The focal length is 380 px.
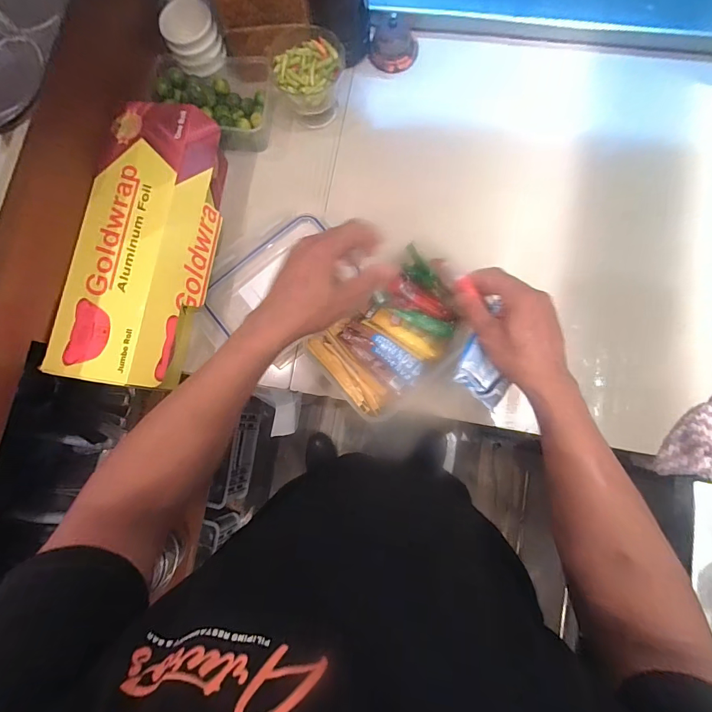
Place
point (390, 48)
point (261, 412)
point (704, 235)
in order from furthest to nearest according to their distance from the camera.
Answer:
point (261, 412) > point (390, 48) > point (704, 235)

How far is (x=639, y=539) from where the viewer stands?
28.9 centimetres

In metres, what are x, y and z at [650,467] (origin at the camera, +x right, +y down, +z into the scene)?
(0.391, 0.148, 0.504)

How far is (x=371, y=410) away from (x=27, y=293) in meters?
0.396

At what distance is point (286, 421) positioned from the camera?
0.798 metres

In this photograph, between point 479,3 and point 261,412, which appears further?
point 261,412

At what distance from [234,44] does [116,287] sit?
392 millimetres

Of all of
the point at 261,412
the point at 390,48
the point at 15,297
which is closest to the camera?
the point at 15,297

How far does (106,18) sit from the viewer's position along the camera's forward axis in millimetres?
466

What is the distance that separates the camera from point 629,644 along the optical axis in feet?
0.923

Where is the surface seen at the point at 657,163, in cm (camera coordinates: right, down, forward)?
(41.6, -26.4, 52.3)

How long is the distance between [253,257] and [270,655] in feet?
1.565

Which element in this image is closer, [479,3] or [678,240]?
[678,240]

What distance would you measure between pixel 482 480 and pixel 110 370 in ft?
3.599

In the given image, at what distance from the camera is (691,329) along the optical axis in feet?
1.648

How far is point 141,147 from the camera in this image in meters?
0.468

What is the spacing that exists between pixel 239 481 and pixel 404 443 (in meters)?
0.543

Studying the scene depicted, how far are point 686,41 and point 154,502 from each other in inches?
35.28

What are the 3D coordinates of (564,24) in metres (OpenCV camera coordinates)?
(0.312, -0.497, 0.570)

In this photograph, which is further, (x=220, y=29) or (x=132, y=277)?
(x=220, y=29)

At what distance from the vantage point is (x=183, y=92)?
1.773ft

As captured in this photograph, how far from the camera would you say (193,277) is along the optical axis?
479 millimetres

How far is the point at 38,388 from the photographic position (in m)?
0.549
